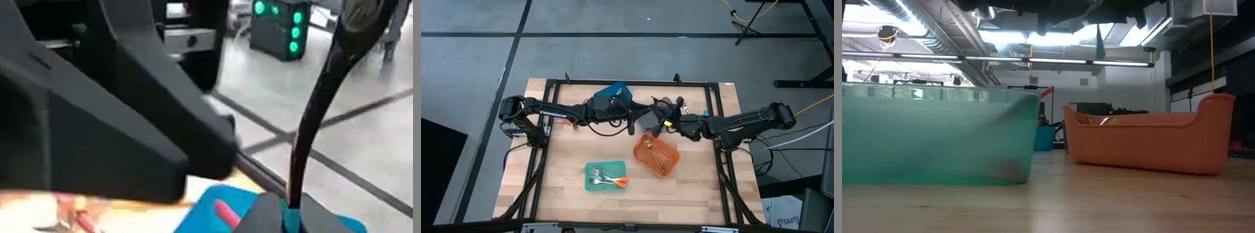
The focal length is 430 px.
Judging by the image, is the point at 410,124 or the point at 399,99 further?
the point at 399,99

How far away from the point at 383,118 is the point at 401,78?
80.5 centimetres

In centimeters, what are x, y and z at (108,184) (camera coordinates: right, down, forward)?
(-2.2, 1.6, 10.0)

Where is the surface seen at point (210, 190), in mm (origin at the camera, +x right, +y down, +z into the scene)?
(5, 85, 488)

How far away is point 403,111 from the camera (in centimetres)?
278.6

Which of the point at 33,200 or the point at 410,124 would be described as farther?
the point at 410,124

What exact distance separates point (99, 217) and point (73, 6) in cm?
43.2

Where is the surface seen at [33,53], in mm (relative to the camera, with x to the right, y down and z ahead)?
(-41, -15, 108)

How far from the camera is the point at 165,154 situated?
0.299ft

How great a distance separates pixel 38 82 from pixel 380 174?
2.24m

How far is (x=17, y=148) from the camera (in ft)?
0.37

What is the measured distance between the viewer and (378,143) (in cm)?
240.4

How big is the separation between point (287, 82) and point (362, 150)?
103.6 centimetres

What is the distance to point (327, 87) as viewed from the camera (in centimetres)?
8.5

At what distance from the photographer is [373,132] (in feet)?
8.27

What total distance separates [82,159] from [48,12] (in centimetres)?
7.0

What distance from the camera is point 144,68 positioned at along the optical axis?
12.0cm

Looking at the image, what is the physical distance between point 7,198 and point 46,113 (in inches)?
21.26

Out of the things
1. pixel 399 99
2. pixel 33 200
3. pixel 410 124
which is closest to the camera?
pixel 33 200

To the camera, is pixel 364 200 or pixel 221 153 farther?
pixel 364 200

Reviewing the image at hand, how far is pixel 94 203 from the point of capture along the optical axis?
1.852 feet

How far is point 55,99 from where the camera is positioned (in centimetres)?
10.0

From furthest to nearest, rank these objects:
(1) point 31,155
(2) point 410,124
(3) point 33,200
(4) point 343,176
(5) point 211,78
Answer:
(2) point 410,124
(4) point 343,176
(3) point 33,200
(5) point 211,78
(1) point 31,155
